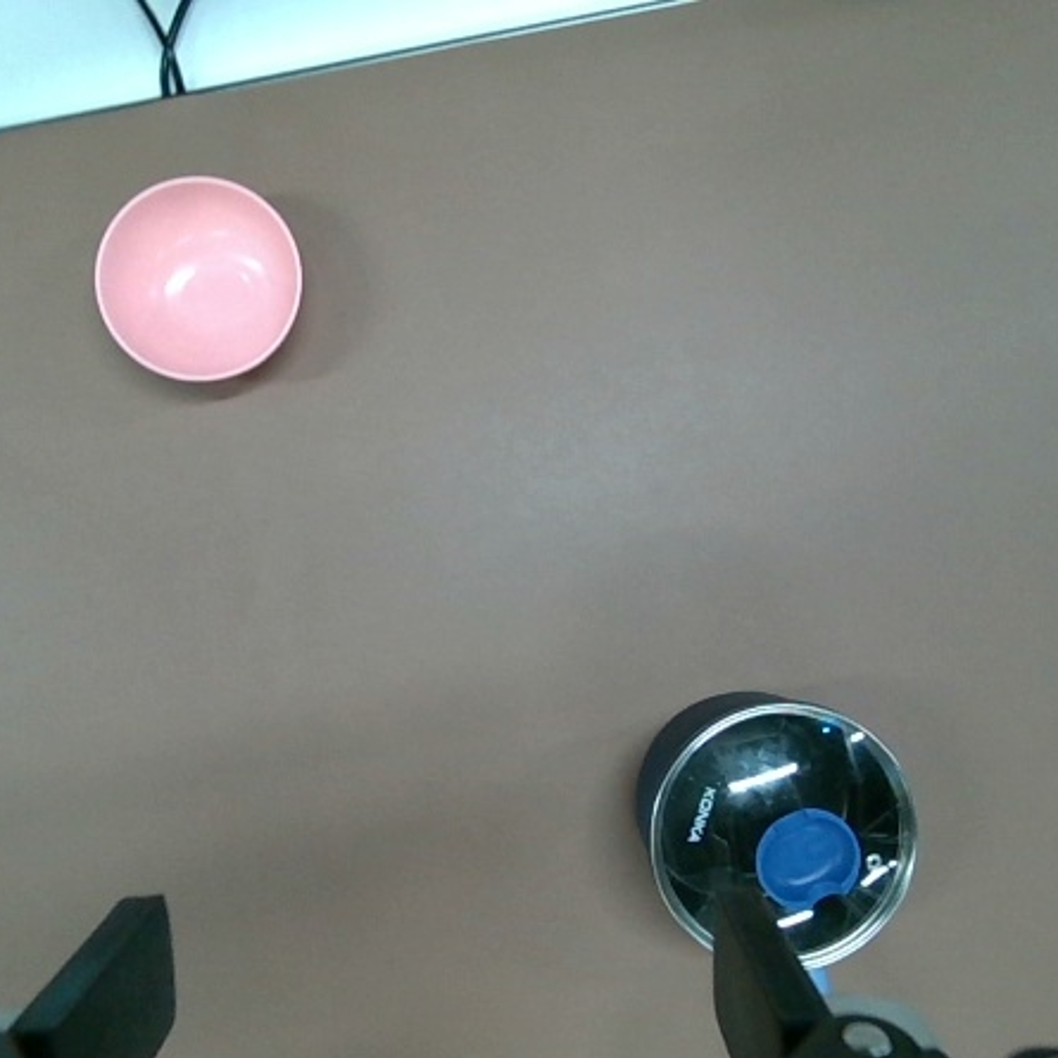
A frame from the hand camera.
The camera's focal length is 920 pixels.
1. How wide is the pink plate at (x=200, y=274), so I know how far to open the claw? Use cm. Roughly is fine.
Maybe 13 cm.
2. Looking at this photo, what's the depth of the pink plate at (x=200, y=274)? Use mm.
The depth is 648 mm.
